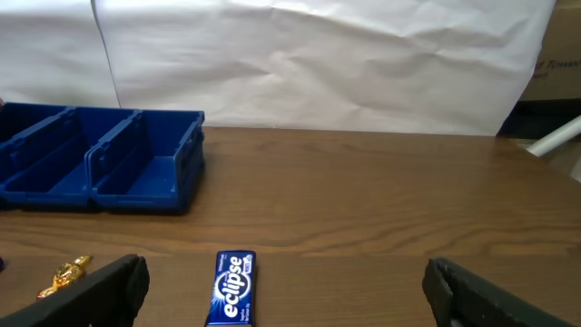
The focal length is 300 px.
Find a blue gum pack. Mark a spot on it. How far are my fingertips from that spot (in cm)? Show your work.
Where the fingertips would meet: at (289, 257), depth ≈ 9.9 cm
Blue gum pack: at (231, 288), depth ≈ 26.0 cm
Forward = object depth − fingertip depth = 26.0 − 9.9 = 16.1 cm
Right of the fingertips ≈ -5.1 cm
Down from the fingertips ≈ 7.6 cm
Distance = √(forward² + right² + down²) = √(16.1² + (-5.1)² + 7.6²) = 18.5 cm
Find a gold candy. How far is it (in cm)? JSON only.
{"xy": [64, 272], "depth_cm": 27.5}
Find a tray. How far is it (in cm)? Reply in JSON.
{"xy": [101, 168], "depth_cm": 34.9}
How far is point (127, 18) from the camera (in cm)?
49.2
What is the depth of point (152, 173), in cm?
44.7
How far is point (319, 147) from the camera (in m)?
0.565
